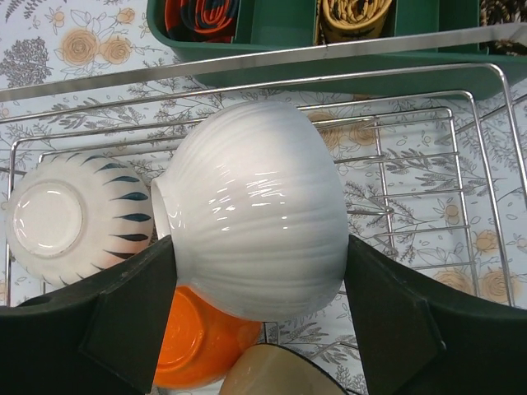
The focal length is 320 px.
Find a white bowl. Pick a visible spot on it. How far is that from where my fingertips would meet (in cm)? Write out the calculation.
Where the fingertips would meet: at (260, 242), depth ~ 14.9 cm
White bowl: at (255, 206), depth ~ 12.4 cm
Ahead = object depth - fingertip depth = 12.4 - 14.9 = -2.5 cm
Right of the fingertips ~ -0.2 cm
Down from the fingertips ~ -1.7 cm
Distance = sqrt(ahead**2 + right**2 + down**2) = sqrt((-2.5)**2 + (-0.2)**2 + (-1.7)**2) = 3.0 cm
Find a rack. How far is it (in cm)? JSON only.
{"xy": [247, 59], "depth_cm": 19.8}
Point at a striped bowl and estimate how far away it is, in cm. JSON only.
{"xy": [58, 218], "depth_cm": 22.5}
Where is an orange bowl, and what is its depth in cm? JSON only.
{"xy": [207, 345], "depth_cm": 20.8}
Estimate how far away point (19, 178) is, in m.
0.315
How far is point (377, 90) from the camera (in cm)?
28.4
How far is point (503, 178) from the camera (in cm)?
28.3
